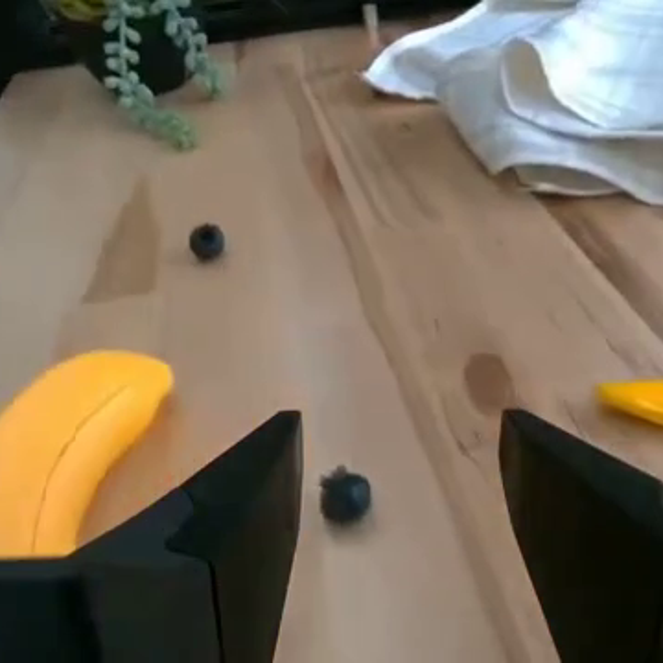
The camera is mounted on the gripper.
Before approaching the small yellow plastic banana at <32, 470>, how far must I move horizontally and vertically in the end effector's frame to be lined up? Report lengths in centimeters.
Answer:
Move the gripper 9.4 cm left and 3.2 cm down.
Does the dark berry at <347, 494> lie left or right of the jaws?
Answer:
The dark berry at <347, 494>? left.
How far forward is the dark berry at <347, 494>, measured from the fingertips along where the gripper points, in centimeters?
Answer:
4.2 cm.
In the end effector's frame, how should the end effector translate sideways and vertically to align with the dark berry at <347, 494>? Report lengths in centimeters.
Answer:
In the gripper's own frame, pointing the fingers straight at the dark berry at <347, 494> calls for a shift of 1.2 cm left and 4.3 cm down.
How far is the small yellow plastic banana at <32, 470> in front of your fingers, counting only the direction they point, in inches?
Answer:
1.4 in in the pointing direction.
